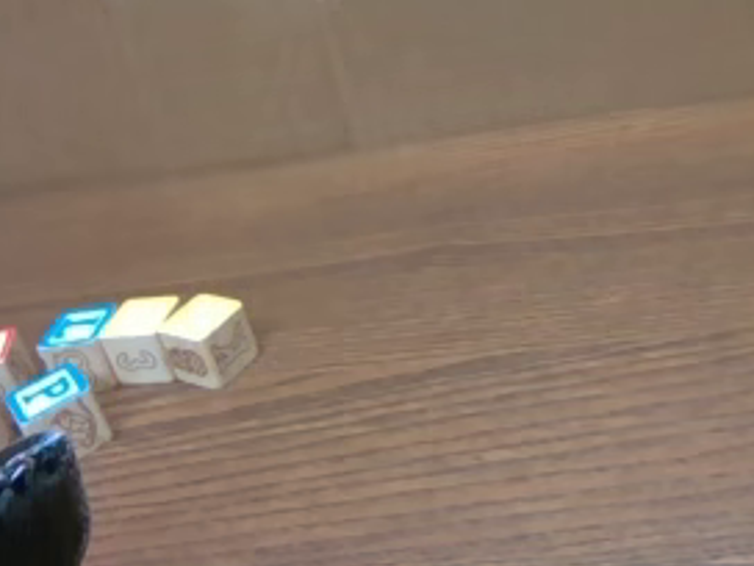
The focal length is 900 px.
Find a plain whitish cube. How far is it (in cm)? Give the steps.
Location: (209, 339)
Edges: (175, 375), (243, 306)
Size in the image = √((243 - 175)² + (375 - 306)²) = 97 px
Actual size ≈ 4.6 cm
Depth = focal length · actual size / size in the image = 900 · 4.6 / 97 = 42.7 cm
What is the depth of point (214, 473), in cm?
37.4
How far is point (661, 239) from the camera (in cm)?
47.9
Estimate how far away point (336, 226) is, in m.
0.552
